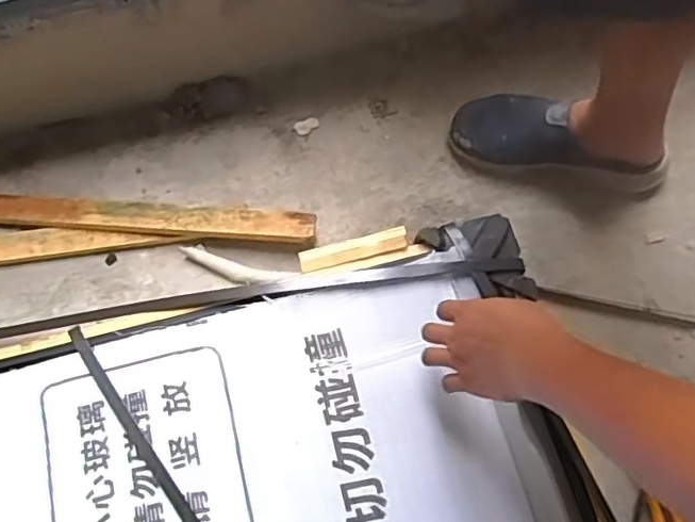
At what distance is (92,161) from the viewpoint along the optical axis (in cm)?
86.4

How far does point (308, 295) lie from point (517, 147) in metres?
0.33

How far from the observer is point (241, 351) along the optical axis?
724mm

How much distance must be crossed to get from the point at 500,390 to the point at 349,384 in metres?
0.21

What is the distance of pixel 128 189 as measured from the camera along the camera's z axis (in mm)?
849

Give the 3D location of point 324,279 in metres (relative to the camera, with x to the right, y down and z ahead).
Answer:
(-0.029, 0.023, 0.741)

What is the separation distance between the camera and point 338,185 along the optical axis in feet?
2.82

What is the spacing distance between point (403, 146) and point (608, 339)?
1.221ft

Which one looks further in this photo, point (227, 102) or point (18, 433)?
point (227, 102)

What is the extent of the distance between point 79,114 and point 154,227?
0.25 metres

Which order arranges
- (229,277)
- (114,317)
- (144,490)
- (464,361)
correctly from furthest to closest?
1. (229,277)
2. (114,317)
3. (144,490)
4. (464,361)

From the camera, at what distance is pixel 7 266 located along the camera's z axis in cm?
81.6

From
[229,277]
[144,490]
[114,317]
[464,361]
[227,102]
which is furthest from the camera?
[227,102]

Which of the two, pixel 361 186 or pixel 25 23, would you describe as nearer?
pixel 25 23

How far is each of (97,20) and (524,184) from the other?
595 mm

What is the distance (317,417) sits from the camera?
2.290 ft

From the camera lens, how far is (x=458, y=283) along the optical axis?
29.42 inches

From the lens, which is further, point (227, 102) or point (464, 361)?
point (227, 102)

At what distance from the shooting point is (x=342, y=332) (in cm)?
72.9

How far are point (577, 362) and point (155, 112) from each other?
70.8 centimetres

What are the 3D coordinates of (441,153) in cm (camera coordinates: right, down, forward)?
(13.3, -15.3, 87.0)

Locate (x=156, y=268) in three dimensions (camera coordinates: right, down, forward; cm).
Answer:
(-26.3, 1.1, 81.6)

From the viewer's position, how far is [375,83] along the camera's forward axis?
36.17 inches
